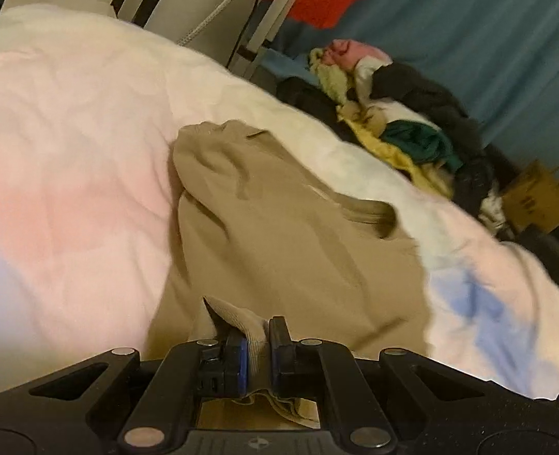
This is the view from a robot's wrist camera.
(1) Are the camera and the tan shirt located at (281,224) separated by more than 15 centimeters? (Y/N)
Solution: Y.
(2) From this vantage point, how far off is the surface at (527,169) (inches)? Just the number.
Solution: 63.3
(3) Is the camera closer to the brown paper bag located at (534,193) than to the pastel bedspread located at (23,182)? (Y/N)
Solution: N.
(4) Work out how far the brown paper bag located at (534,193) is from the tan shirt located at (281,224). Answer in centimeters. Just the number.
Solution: 168.6
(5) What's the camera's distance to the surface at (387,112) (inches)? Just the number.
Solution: 42.9
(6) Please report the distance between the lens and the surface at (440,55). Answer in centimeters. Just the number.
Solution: 135.8
